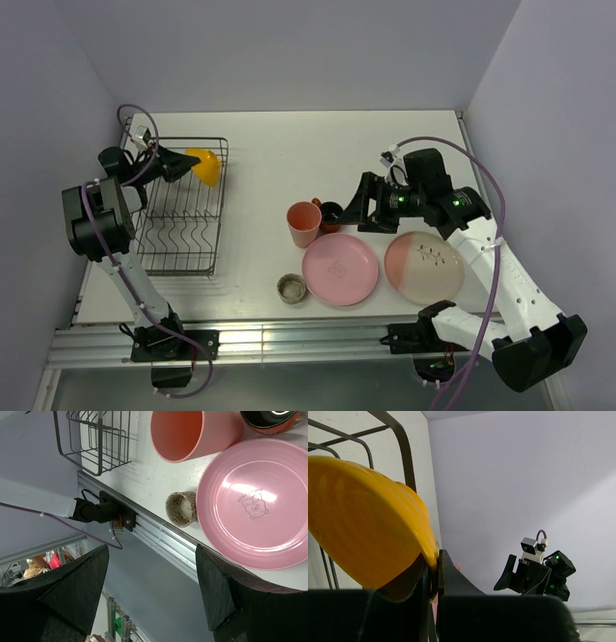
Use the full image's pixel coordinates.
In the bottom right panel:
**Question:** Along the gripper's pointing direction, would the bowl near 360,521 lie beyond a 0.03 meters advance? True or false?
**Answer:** false

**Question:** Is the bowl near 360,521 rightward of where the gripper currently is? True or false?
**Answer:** false

